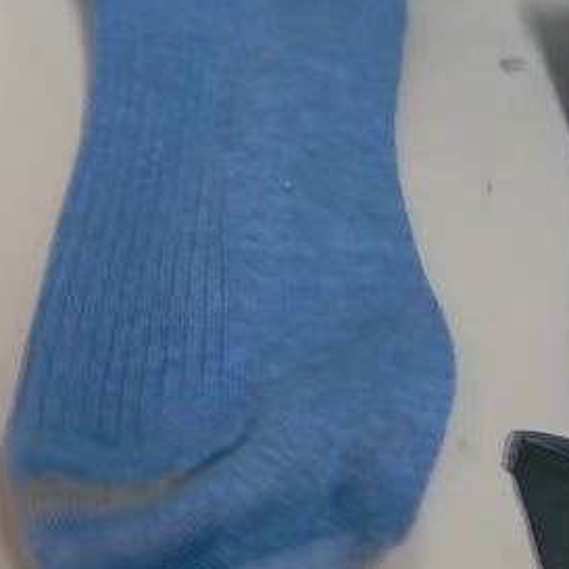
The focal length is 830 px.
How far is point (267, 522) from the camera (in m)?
0.136
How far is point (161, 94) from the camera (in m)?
0.190
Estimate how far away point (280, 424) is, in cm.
14.1
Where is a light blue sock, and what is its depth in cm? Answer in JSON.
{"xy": [238, 388], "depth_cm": 14.6}
